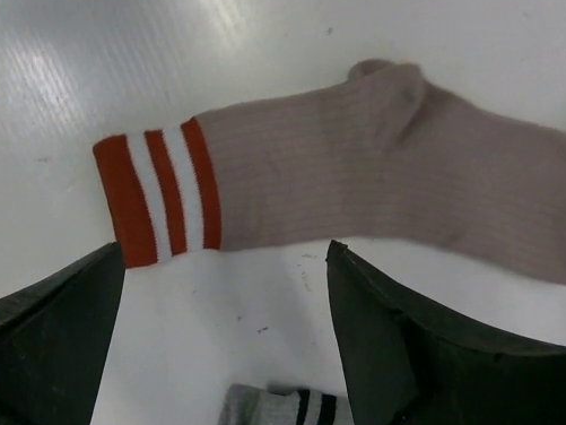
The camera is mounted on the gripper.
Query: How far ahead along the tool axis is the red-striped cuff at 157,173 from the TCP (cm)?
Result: 7.8 cm
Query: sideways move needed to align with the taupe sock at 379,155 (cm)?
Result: 8.0 cm right
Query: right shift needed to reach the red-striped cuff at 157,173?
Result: no
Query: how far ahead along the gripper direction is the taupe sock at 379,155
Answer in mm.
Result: 90 mm
